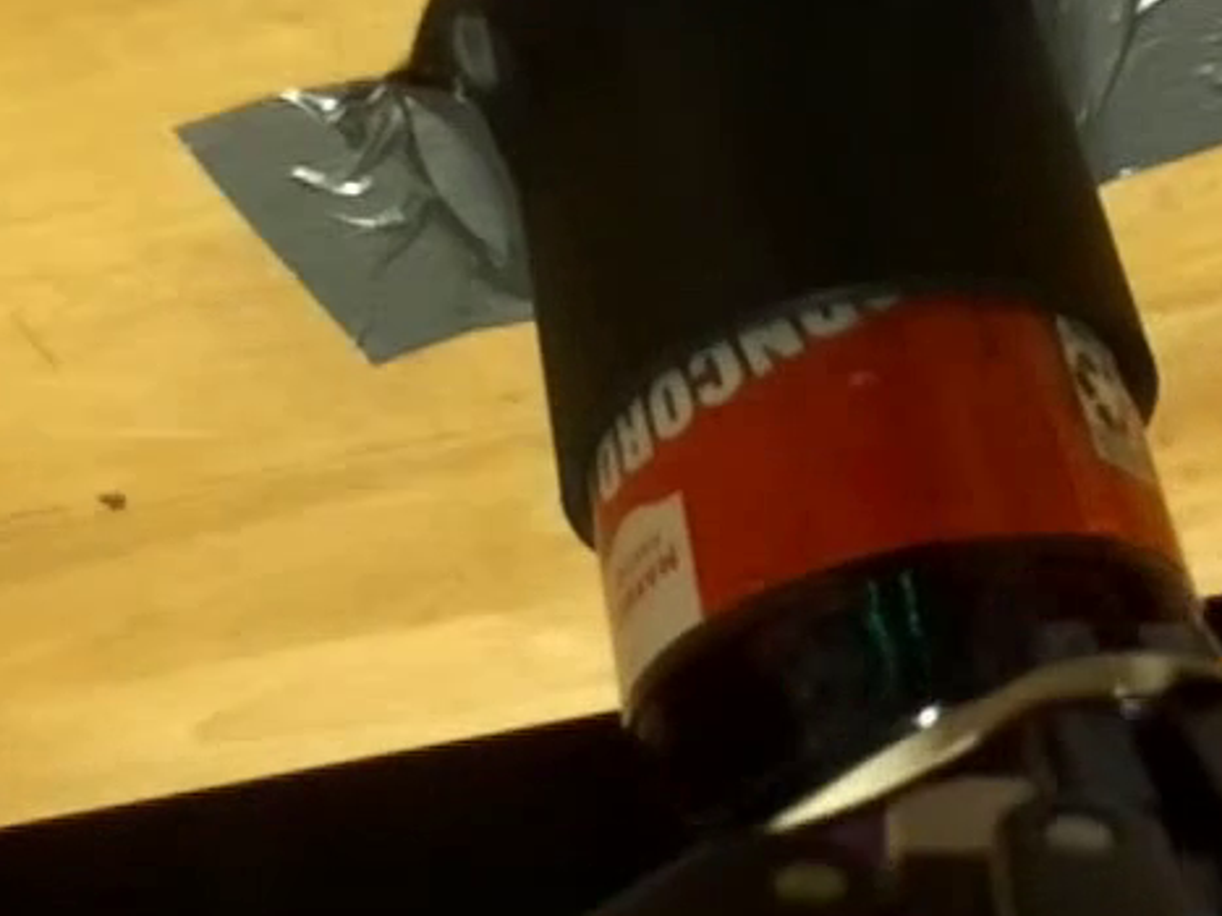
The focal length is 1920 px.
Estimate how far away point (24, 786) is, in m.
0.484
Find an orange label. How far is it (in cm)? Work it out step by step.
Location: (885, 425)
Edges: (594, 529), (1131, 403)
Size in the image = sqrt((1131 - 594)**2 + (529 - 403)**2) = 552 px
True size ~ 6.5 cm
Distance from the camera = focal length * true size / size in the image = 1920 * 6.5 / 552 = 22.6 cm
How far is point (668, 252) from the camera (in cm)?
22.7
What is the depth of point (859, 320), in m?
0.216
